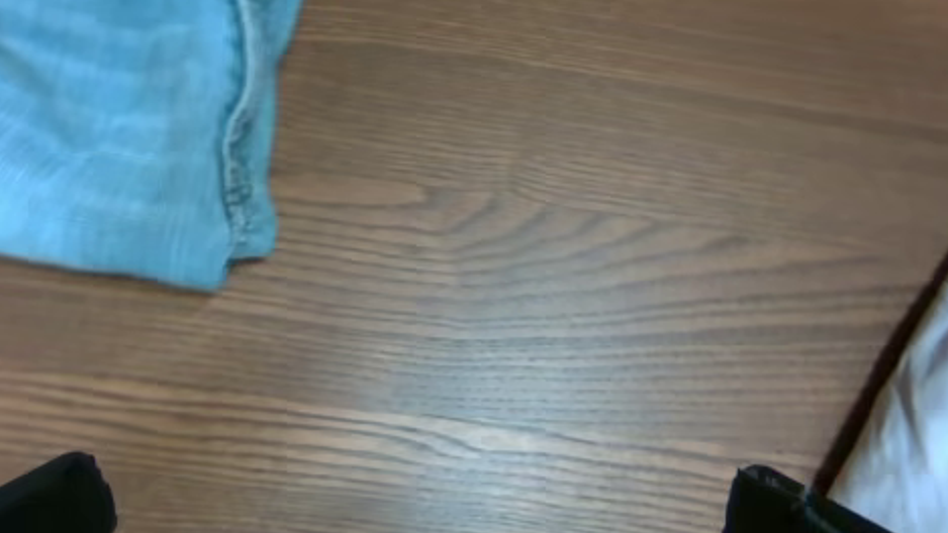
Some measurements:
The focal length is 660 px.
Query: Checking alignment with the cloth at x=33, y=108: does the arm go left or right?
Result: Left
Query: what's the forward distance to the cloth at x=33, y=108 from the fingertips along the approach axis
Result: Approximately 254 millimeters
